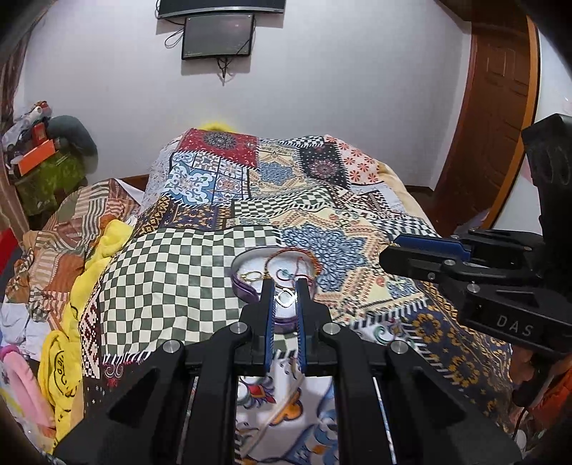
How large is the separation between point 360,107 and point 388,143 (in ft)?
1.376

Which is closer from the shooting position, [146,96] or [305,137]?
[305,137]

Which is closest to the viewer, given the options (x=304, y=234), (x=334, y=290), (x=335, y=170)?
(x=334, y=290)

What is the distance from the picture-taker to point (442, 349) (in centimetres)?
16.3

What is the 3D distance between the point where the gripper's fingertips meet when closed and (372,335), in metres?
0.125

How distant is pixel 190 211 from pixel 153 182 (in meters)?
0.210

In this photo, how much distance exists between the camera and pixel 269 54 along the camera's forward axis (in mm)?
998

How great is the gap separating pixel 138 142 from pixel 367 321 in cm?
155.8

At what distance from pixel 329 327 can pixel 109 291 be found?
279 mm

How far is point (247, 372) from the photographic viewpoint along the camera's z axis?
0.066 meters

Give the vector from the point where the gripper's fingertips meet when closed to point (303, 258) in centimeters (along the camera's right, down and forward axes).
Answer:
(2.0, -0.1, 12.9)

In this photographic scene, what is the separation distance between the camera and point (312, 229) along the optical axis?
344 mm

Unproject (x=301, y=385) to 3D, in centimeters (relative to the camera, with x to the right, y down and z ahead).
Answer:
(1.3, 13.6, 15.9)

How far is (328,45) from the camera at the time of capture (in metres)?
1.009

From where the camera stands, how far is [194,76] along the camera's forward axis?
38.59 inches

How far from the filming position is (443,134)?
1592mm

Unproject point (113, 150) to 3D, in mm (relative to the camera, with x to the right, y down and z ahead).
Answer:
(-1184, -551, 1079)

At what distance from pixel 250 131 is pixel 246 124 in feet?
0.174

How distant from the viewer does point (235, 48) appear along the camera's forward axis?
0.880 meters

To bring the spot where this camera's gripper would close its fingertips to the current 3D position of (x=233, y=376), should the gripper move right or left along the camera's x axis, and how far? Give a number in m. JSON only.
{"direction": "left", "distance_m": 0.017}

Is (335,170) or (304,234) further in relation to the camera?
(335,170)

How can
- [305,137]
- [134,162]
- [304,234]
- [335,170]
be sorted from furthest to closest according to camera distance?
[134,162] > [305,137] > [335,170] > [304,234]

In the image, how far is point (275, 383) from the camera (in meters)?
0.164

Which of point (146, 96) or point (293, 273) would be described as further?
point (146, 96)

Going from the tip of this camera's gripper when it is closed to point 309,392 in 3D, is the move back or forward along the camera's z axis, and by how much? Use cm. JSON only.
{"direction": "forward", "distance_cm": 1.9}

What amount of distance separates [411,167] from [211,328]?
2.145 metres

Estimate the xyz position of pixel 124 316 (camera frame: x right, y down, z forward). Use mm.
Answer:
(-192, 101, 193)
